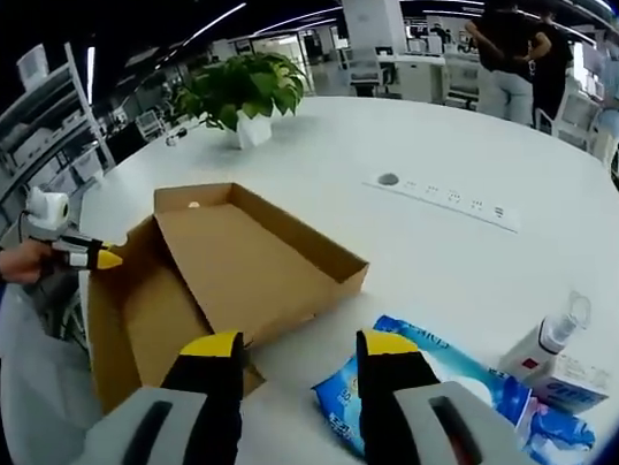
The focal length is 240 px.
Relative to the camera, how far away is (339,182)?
1.454 feet

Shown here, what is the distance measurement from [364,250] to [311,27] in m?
6.234

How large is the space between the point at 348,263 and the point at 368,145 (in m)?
0.376

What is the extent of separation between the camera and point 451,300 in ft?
0.761

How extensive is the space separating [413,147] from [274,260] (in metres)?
0.409

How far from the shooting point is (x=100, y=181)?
0.948m

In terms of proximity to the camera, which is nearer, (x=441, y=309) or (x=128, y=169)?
(x=441, y=309)

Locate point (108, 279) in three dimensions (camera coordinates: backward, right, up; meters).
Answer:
(-0.277, -0.310, -0.075)

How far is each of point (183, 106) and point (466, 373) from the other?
2.588ft

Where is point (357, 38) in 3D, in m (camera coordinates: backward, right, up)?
(-3.755, 1.038, 3.973)

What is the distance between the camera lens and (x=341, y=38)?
4.101 meters

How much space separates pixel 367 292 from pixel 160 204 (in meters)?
0.337

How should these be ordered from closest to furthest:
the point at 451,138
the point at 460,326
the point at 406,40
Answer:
the point at 460,326 → the point at 451,138 → the point at 406,40

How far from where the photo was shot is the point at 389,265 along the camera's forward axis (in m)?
0.289

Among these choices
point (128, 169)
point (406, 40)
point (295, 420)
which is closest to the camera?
point (295, 420)

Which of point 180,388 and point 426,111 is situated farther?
point 426,111

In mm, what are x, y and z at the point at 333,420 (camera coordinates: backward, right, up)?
(-144, 20, -144)

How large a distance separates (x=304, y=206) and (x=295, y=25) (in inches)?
246.92

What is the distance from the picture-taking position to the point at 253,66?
0.505 meters

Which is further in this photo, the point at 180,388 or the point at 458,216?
the point at 458,216

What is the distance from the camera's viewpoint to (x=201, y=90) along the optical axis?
19.73 inches

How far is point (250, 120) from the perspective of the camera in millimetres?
620

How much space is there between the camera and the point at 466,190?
1.167 feet
